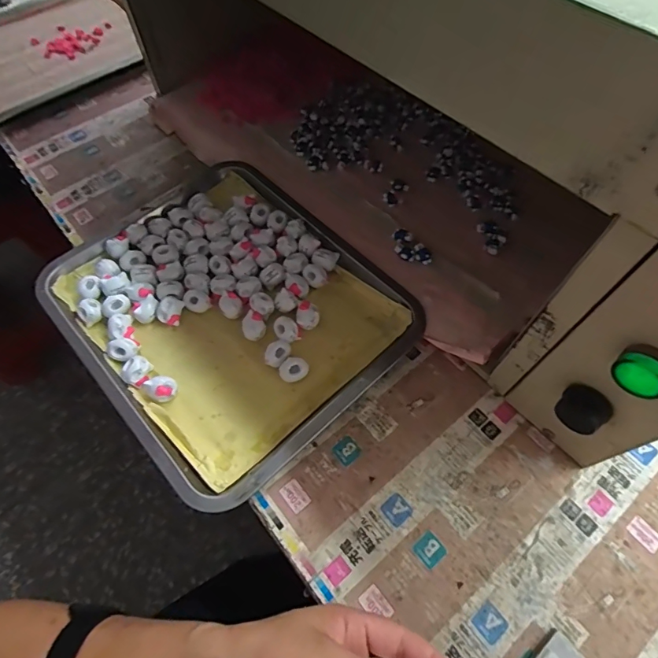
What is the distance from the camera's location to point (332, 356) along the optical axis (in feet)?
1.334

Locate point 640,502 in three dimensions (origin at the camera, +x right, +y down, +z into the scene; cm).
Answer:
(24.6, 13.7, 34.7)

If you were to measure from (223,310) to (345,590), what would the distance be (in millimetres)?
257

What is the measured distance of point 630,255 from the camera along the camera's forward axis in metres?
0.218

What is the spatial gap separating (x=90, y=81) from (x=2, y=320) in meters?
0.881

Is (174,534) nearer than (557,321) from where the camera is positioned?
No

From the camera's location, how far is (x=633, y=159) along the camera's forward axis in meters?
0.190

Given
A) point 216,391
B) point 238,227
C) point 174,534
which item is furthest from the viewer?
point 174,534

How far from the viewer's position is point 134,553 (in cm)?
98.6

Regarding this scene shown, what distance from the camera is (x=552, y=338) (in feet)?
0.974

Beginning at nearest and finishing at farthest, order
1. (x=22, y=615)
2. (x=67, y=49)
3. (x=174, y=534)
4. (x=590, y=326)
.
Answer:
(x=590, y=326) → (x=22, y=615) → (x=67, y=49) → (x=174, y=534)

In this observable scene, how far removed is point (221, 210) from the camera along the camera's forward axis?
0.483 metres

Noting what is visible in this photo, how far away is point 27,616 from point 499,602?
0.324m

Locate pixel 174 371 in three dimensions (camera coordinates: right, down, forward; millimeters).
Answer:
(-141, 38, 400)

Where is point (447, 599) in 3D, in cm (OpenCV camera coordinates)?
(8.5, 19.5, 31.7)

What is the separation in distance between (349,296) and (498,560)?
0.839ft

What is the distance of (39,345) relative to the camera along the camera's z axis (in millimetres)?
1219

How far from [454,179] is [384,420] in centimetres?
28.6

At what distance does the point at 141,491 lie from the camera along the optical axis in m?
1.028

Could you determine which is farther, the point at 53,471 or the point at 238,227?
the point at 53,471

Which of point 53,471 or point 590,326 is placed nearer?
point 590,326

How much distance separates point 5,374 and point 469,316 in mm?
1263

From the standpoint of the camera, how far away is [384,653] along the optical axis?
0.267 meters
